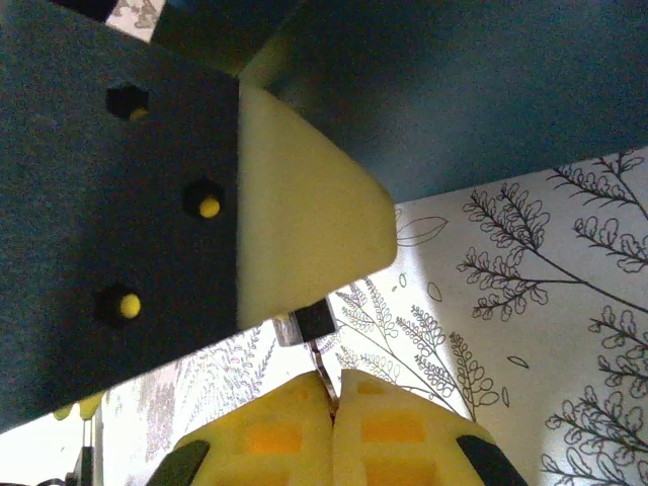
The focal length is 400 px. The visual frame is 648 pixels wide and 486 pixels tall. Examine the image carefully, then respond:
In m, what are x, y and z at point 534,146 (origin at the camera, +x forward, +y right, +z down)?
(0.086, 0.045, -0.021)

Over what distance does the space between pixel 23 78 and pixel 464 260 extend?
0.314ft

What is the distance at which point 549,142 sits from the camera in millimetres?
83

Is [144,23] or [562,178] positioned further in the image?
[144,23]

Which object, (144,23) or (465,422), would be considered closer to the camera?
(465,422)

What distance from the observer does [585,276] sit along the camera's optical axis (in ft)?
0.257

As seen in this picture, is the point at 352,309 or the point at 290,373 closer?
the point at 352,309

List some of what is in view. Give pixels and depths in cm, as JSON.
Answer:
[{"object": "key", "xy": [324, 373], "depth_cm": 8.9}, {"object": "padlock", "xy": [316, 321], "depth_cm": 7.8}]

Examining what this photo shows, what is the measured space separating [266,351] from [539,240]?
0.414ft

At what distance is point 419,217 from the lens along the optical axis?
4.79 inches

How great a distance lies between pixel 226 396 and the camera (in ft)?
0.649

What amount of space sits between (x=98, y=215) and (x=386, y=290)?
0.089 metres

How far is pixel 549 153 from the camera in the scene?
86 mm

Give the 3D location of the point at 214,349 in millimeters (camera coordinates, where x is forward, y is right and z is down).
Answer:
(228, -65, 62)

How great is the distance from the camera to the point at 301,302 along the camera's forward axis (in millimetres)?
60

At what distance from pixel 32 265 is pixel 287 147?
0.123ft

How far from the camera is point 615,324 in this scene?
0.072 meters

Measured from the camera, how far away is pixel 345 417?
7.0cm
